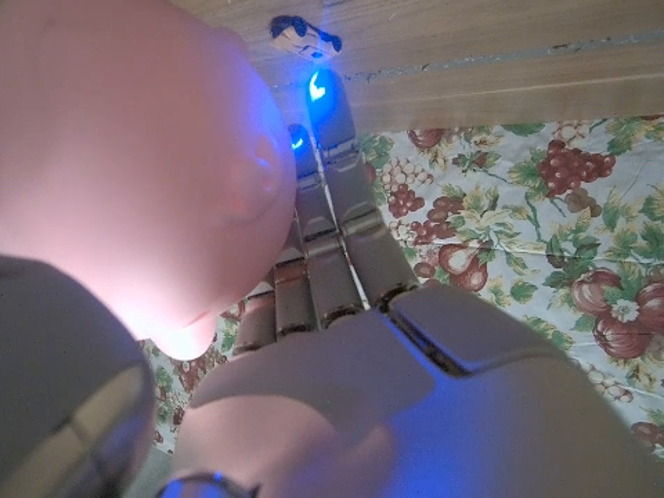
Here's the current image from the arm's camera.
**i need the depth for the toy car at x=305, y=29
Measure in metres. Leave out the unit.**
0.263

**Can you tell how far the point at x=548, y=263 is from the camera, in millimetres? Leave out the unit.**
568

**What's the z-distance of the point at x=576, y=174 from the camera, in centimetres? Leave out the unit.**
55.8

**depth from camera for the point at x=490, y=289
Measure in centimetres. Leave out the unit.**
59.0

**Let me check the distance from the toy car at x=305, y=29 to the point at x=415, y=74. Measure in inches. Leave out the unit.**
6.1

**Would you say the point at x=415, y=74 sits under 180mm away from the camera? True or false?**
false

